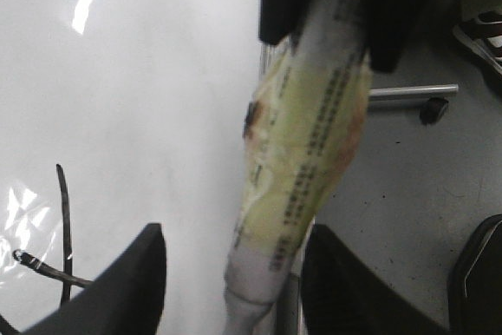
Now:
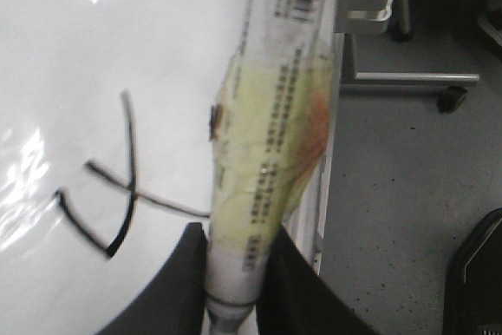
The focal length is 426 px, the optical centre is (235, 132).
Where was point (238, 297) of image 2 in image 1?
moved
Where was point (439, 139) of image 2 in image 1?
[425, 151]
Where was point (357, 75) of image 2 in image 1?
hidden
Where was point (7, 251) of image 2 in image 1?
out of view
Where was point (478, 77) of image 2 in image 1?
[457, 87]
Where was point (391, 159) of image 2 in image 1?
[380, 175]
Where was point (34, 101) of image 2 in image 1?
out of view
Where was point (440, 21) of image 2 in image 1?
[415, 34]
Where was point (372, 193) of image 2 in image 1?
[364, 211]
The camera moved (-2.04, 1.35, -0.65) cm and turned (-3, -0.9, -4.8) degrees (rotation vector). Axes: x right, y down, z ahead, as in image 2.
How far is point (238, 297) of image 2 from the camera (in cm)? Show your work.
In image 1: it moved, so can't triangulate
Estimated depth ≈ 9.7 cm
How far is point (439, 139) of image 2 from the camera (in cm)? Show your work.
In image 1: (425, 151)
Lens distortion: small
With the camera's turn undone = (425, 151) rotated by (3, 0.9, 4.8) degrees = (431, 145)
Parallax in x = 431 − 439 = -8 px, too small to triangulate
Estimated depth ≈ 102.9 cm
